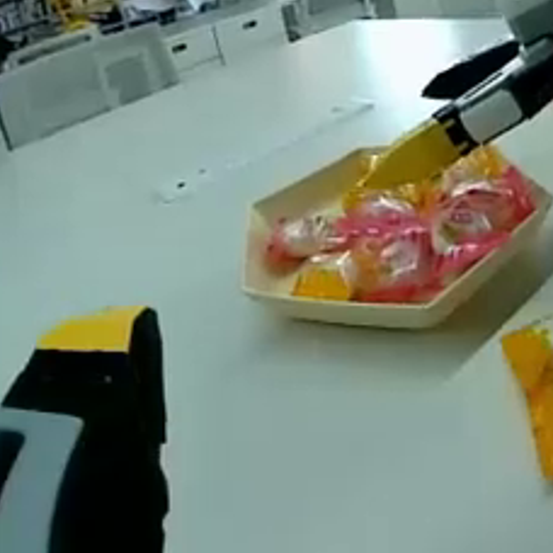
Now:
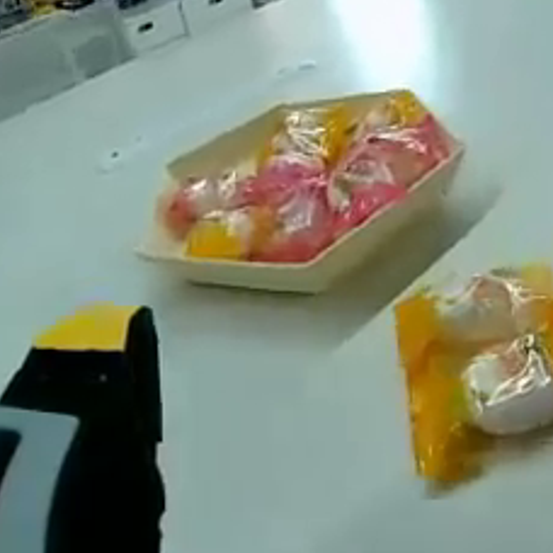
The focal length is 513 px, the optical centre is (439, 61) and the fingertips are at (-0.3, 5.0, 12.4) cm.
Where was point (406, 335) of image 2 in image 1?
[520, 364]
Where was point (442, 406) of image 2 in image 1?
out of view
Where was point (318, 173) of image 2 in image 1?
[414, 219]
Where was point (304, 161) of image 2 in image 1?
[397, 206]
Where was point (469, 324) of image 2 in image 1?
out of view
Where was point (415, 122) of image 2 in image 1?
[500, 173]
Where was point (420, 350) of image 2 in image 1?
[537, 375]
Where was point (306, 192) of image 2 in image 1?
[409, 238]
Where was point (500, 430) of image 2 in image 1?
out of view
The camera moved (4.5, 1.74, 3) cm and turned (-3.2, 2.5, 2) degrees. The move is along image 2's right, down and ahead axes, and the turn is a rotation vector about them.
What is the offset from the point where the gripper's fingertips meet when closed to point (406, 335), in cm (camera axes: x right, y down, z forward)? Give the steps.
In image 1: (520, 364)
Lens distortion: too large to triangulate
Depth ~ 17.7 cm
Right of the camera ~ -1.3 cm
Down from the camera ~ 10.6 cm
Offset = (right, down, depth) - fingertips = (-1.3, 10.6, 17.7) - (-0.3, 5.0, 12.4) = (-1.0, 5.6, 5.3) cm
Would closing now pinch that exact spot? no
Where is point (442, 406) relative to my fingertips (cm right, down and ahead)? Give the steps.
In image 1: out of view, so can't triangulate
Depth ~ 14.3 cm
Right of the camera ~ 0.1 cm
Down from the camera ~ 11.5 cm
Offset = (right, down, depth) - fingertips = (0.1, 11.5, 14.3) - (-0.3, 5.0, 12.4) = (0.4, 6.5, 1.9) cm
Would closing now pinch that exact spot? no
